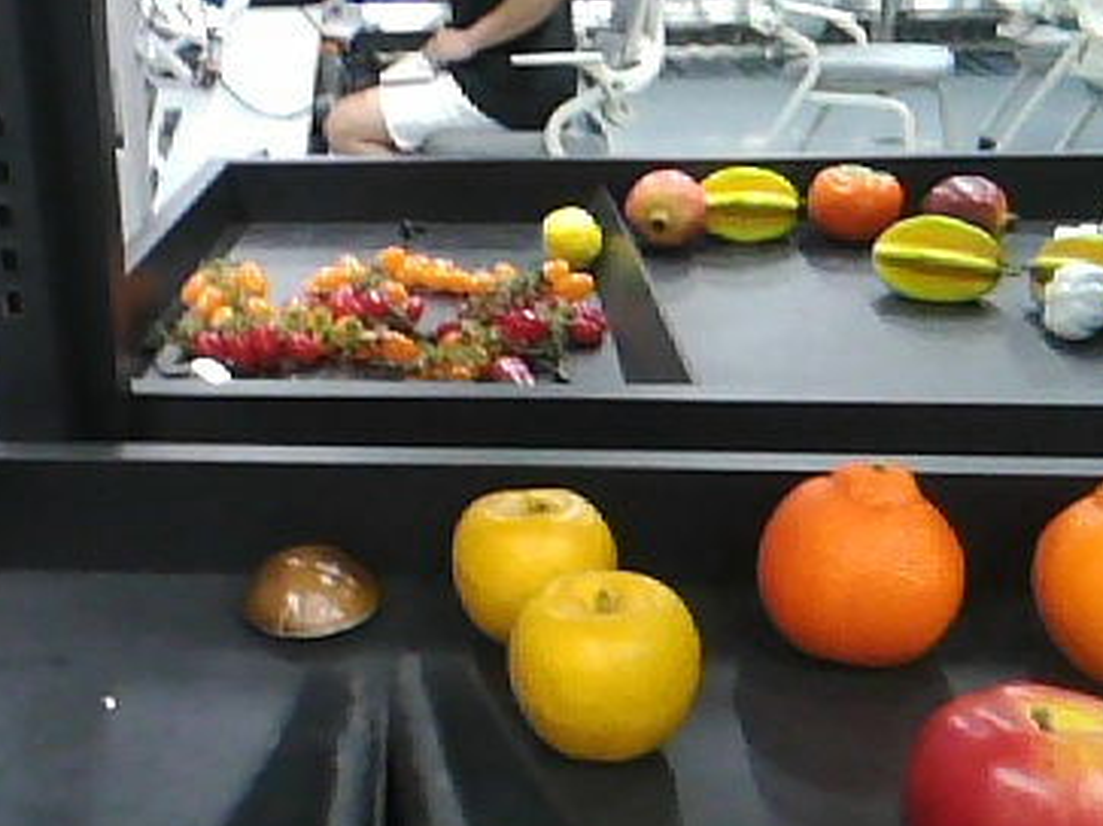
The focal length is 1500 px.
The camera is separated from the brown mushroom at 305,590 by 78.0cm.
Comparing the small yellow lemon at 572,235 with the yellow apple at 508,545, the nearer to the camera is the yellow apple.
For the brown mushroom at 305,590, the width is 6.9cm.
